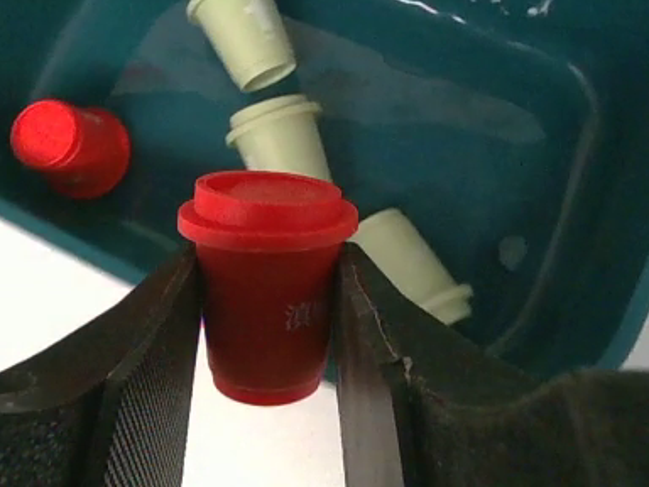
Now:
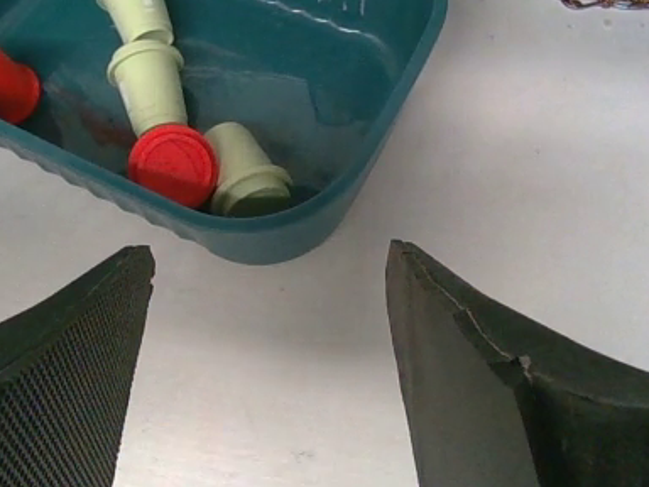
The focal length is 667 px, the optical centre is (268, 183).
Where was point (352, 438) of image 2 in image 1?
out of view
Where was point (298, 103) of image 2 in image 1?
[466, 154]
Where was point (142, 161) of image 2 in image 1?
hidden
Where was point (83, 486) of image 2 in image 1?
on the gripper
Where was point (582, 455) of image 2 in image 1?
on the gripper
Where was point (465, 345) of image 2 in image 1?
on the gripper
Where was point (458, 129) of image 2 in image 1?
out of view
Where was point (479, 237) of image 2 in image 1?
out of view
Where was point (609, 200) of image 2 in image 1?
out of view
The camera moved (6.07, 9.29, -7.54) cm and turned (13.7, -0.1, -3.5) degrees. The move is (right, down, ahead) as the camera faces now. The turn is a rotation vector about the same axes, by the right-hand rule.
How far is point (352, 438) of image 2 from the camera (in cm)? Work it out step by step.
In image 1: out of view, so can't triangulate
Estimated depth ≈ 25.2 cm
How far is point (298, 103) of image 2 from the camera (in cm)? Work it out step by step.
In image 1: (466, 154)
Lens distortion: small
Without the rotation = (466, 154) rotated by (-13.7, 0.1, 3.5) degrees = (468, 328)
Shift in y = 328 − 103 = 225 px
Pixels from centre = 328 − 183 = 145 px
Depth = (focal length × move down − pixels from centre × move ahead) / shift = (667 × 9.29 − 145 × (-7.54)) / 225 = (6196.43 − (-1093.3)) / 225 = 7289.73 / 225 = 32.4 cm
